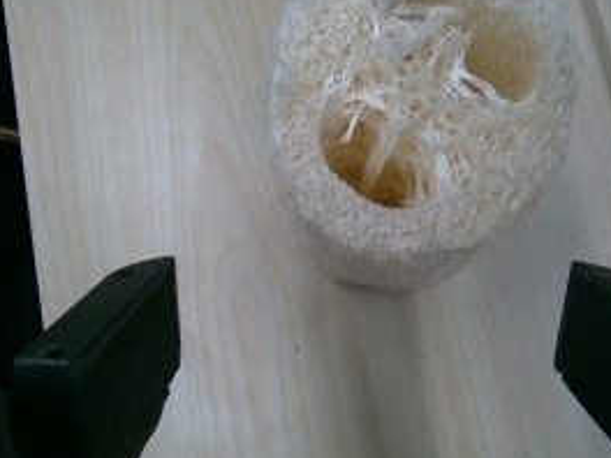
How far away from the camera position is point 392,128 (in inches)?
3.65

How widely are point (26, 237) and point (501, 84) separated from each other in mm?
272

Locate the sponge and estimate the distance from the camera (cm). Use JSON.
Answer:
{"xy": [424, 133], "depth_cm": 9.3}

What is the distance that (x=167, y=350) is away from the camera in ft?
0.296

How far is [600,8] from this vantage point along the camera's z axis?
0.173 m

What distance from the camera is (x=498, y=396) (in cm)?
15.6

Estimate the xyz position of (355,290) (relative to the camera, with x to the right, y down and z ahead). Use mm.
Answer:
(17, 20, 166)

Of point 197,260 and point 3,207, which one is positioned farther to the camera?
point 3,207

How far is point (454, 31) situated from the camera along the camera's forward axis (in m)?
0.093

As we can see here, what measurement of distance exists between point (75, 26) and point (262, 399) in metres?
0.152

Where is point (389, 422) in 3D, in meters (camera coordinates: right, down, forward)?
(0.027, 0.062, 0.158)

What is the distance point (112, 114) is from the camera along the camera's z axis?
184 millimetres

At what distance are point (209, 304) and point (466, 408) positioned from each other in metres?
0.090

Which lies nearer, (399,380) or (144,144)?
(399,380)

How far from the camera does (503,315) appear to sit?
160 mm

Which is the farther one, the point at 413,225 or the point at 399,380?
the point at 399,380

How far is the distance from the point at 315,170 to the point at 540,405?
116 millimetres

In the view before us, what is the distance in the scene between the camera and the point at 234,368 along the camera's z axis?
0.543 ft
